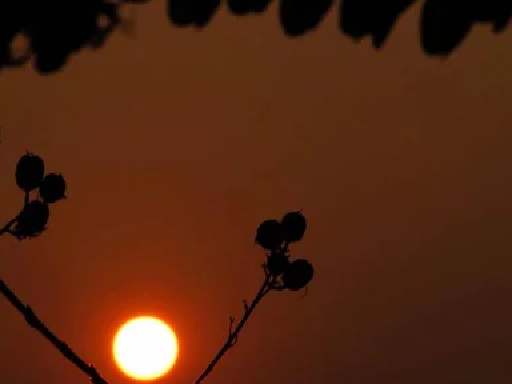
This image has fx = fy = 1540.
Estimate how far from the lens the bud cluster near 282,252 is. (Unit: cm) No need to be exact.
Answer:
That's 62 cm.
